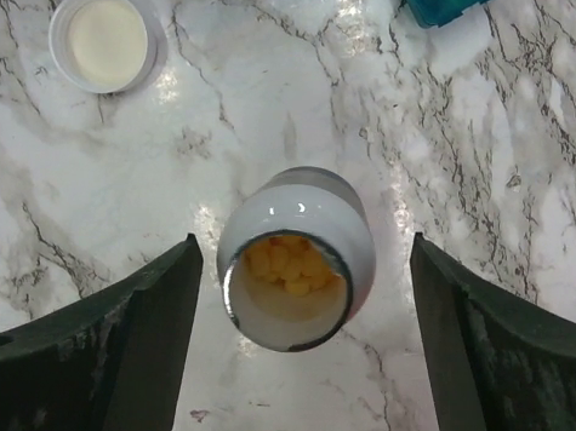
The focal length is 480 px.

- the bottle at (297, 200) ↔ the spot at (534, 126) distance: 12.0 centimeters.
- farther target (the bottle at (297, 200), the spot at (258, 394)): The spot at (258, 394).
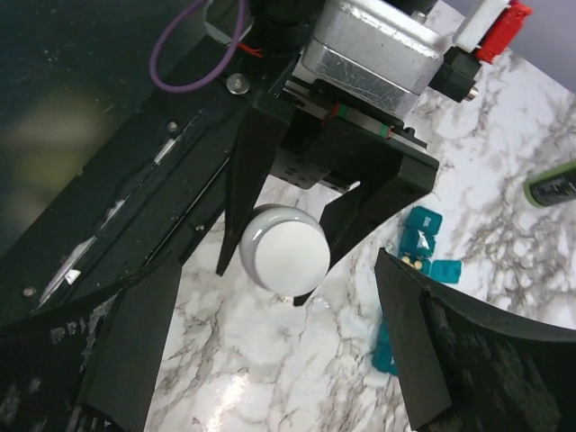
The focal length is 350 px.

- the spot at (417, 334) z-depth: 10.1 centimeters.
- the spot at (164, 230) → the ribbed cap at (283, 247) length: 27.4 centimeters.
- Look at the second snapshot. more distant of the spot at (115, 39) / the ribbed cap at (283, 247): The spot at (115, 39).
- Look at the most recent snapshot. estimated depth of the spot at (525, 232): 49.3 centimeters.
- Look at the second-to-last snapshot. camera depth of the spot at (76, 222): 21.9 centimeters.
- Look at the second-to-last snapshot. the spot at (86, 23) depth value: 19.9 centimeters.
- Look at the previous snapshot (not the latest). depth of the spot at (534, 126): 19.6 centimeters.
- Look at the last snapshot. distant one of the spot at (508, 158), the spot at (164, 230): The spot at (508, 158).
